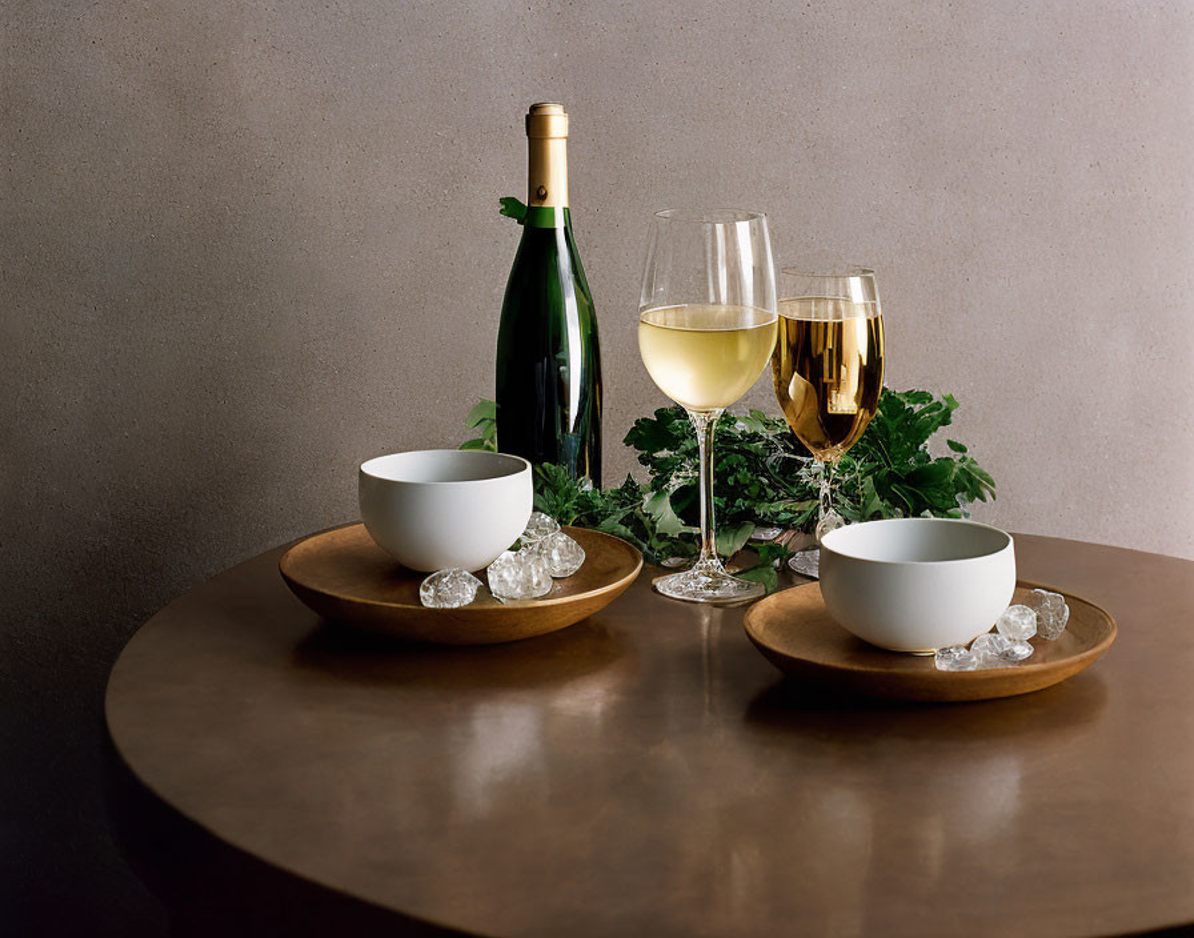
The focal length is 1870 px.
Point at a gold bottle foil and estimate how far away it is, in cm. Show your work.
Location: (547, 155)
Endpoints: (547, 101), (548, 204)
Apparent size = √((548 - 547)² + (204 - 101)²) = 103 px
Real size ≈ 7.4 cm
Distance from the camera = focal length · real size / apparent size = 1870 · 7.4 / 103 = 134.3 cm
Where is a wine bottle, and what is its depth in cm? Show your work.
Location: (549, 323)
Endpoints: (541, 104), (555, 461)
Apparent size = √((555 - 541)² + (461 - 104)²) = 357 px
Real size ≈ 26.9 cm
Distance from the camera = focal length · real size / apparent size = 1870 · 26.9 / 357 = 140.9 cm
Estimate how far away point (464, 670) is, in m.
1.104
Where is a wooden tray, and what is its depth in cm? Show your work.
Location: (914, 676)
Endpoints: (752, 641), (1106, 649)
Apparent size = √((1106 - 752)² + (649 - 641)²) = 354 px
Real size ≈ 20.0 cm
Distance from the camera = focal length · real size / apparent size = 1870 · 20.0 / 354 = 105.6 cm
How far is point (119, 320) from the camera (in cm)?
167.9
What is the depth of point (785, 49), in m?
1.789
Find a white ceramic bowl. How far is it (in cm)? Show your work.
Location: (917, 581)
Endpoints: (821, 582), (1014, 580)
Apparent size = √((1014 - 821)² + (582 - 580)²) = 193 px
Real size ≈ 10.8 cm
Distance from the camera = focal length · real size / apparent size = 1870 · 10.8 / 193 = 104.6 cm
